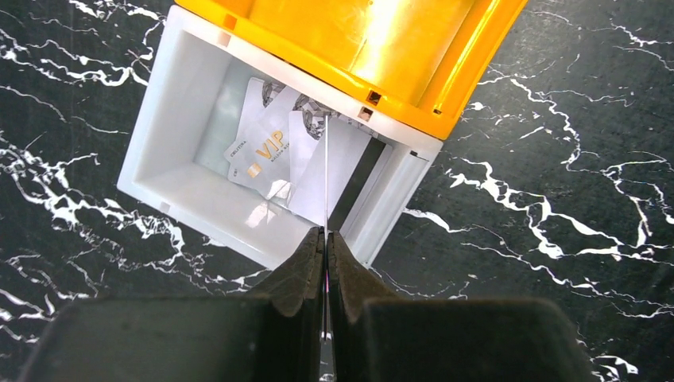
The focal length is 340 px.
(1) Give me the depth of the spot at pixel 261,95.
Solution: about 26.8cm
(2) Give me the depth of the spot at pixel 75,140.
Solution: about 30.7cm
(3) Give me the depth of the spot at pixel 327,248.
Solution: about 11.7cm
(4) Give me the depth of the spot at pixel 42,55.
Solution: about 28.9cm
